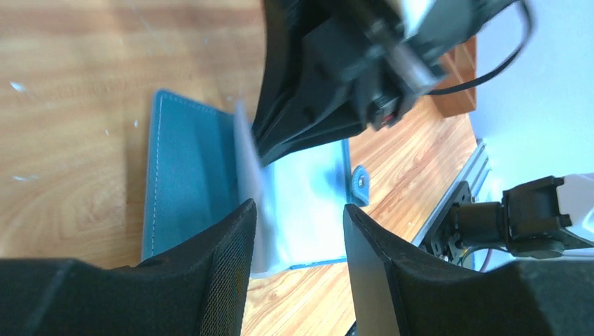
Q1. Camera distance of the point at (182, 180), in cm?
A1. about 16.2 centimeters

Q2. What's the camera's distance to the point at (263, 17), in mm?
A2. about 239 millimeters

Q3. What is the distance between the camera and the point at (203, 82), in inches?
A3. about 7.6 inches

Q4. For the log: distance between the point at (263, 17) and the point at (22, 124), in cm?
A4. about 17.6 centimeters

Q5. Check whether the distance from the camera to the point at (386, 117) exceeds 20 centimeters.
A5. no

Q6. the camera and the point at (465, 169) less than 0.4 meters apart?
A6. no

